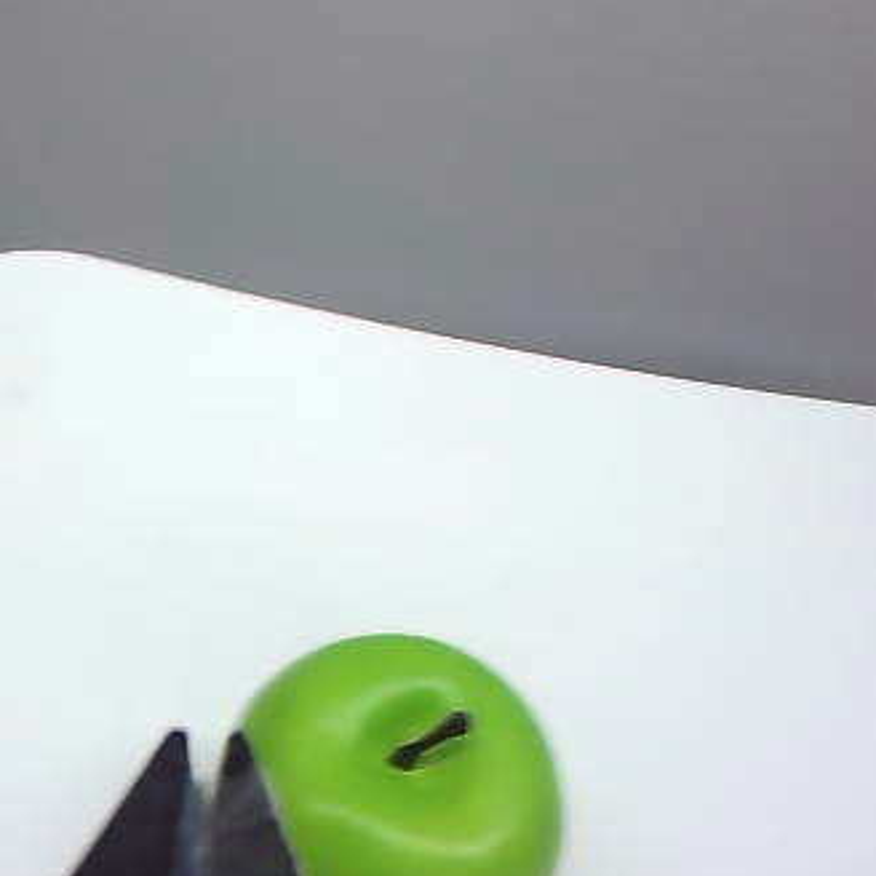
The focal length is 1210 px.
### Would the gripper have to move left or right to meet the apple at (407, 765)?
Right.

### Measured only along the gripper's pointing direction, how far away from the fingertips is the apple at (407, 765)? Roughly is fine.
Approx. 12 centimetres.

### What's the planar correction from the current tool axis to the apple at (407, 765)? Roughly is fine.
3 centimetres right / 15 centimetres down.

